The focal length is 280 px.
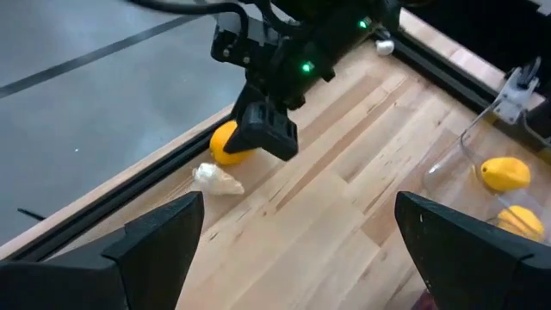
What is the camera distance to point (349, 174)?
0.436m

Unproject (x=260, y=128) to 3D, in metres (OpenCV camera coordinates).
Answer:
(-0.014, -0.024, 0.236)

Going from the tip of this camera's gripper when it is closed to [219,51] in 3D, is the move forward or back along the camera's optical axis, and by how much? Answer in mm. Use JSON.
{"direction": "forward", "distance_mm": 137}

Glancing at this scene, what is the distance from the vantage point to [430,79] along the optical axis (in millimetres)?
583

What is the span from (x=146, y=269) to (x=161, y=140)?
57.07 inches

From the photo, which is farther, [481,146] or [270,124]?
[481,146]

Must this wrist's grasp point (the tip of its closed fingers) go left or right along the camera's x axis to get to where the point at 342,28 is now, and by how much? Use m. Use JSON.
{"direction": "right", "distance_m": 0.045}

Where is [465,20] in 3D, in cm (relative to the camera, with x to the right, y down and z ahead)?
(86.6, -63.1, 126.9)

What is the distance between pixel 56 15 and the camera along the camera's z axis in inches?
67.99

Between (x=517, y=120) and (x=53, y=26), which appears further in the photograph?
(x=53, y=26)

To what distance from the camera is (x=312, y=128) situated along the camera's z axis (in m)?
0.469

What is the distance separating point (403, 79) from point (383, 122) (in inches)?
5.44

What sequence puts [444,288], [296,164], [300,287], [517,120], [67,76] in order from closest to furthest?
[444,288] < [300,287] < [296,164] < [517,120] < [67,76]

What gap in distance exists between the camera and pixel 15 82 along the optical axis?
1.446m

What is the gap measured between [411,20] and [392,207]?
1.714 ft

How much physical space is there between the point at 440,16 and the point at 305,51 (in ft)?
4.795

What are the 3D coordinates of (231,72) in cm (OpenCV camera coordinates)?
(-28.4, -52.1, 171.7)

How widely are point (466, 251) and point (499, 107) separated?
0.618 meters

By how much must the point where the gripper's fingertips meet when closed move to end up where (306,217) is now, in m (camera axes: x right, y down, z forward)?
(0.030, 0.065, 0.280)

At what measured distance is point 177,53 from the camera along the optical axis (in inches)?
68.01

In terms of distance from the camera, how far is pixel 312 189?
412mm

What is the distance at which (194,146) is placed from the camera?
0.401m

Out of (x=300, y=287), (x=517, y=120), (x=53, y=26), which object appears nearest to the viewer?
(x=300, y=287)

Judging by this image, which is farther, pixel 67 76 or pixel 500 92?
pixel 67 76

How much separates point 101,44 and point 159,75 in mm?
434

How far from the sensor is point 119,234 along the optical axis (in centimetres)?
7.0

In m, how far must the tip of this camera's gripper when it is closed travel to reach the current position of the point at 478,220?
0.056
